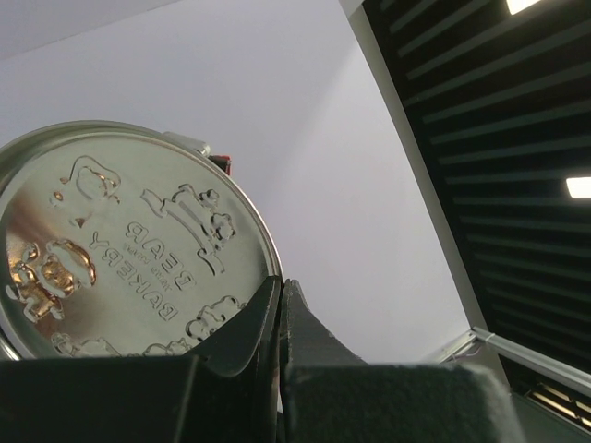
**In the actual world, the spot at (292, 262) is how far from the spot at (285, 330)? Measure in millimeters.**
671 millimeters

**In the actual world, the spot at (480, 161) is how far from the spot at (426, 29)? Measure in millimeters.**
730 millimeters

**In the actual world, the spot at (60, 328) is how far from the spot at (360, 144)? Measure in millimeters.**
715 millimeters

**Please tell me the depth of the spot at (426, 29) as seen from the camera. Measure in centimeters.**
176.9 centimeters

